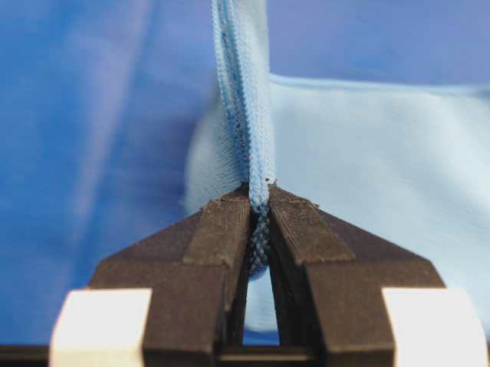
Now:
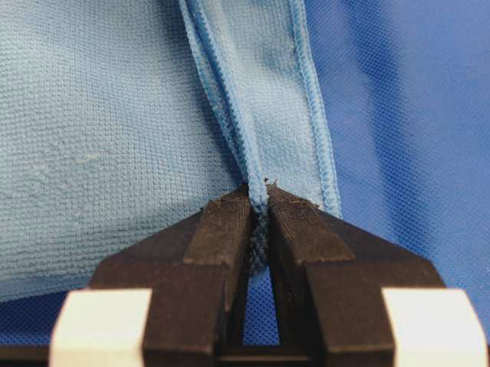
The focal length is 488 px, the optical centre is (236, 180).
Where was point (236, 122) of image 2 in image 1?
moved
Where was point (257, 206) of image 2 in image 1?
moved
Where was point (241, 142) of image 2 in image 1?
moved
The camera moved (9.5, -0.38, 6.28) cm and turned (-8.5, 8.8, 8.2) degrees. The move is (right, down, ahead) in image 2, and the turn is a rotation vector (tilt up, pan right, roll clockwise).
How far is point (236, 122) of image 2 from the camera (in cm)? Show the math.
Match in image 1: it moved, so can't triangulate
Estimated depth ≈ 16.5 cm
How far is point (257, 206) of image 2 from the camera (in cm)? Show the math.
Match in image 1: it moved, so can't triangulate
Estimated depth ≈ 14.3 cm
